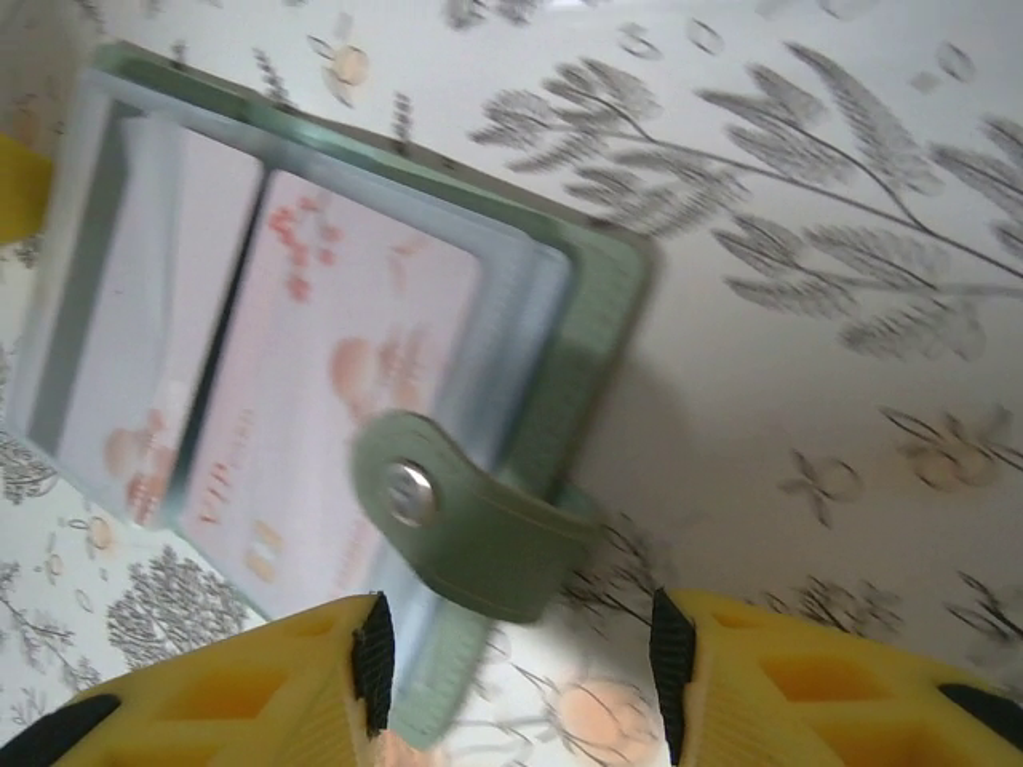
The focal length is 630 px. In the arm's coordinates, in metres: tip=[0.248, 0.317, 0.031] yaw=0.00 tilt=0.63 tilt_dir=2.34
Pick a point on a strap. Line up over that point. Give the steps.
Strap: at (496, 550)
Where the gripper would land: (536, 611)
Gap right in the picture ≈ -0.002 m
Gap up in the picture ≈ 0.011 m
Picture right, in the arm's axes = (cos(yaw), sin(yaw)) = (cos(0.00), sin(0.00)) = (1.000, 0.000)
Picture up, in the arm's axes = (-sin(yaw), cos(yaw)) = (0.000, 1.000)
Move = gap right × picture right + gap up × picture up = -0.002 × (1.000, 0.000) + 0.011 × (0.000, 1.000) = (-0.002, 0.011) m
New position = tip + move = (0.248, 0.317) + (-0.002, 0.011) = (0.246, 0.328) m
Distance to move = √((-0.002)² + 0.011²) = 0.011 m
Lined up before moving (within 0.02 m)? 0.011 < 0.02, so yes
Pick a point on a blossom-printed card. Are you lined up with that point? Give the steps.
Blossom-printed card: at (354, 304)
Where the gripper would land: (536, 611)
Gap right in the picture ≈ -0.040 m
Gap up in the picture ≈ 0.051 m
Picture right, in the arm's axes = (cos(yaw), sin(yaw)) = (cos(0.00), sin(0.00)) = (1.000, 0.000)
Picture up, in the arm's axes = (-sin(yaw), cos(yaw)) = (0.000, 1.000)
Move = gap right × picture right + gap up × picture up = -0.040 × (1.000, 0.000) + 0.051 × (0.000, 1.000) = (-0.040, 0.051) m
New position = tip + move = (0.248, 0.317) + (-0.040, 0.051) = (0.208, 0.368) m
Distance to move = √((-0.040)² + 0.051²) = 0.065 m
Lined up (within 0.02 m)? 0.065 ≥ 0.02, so no
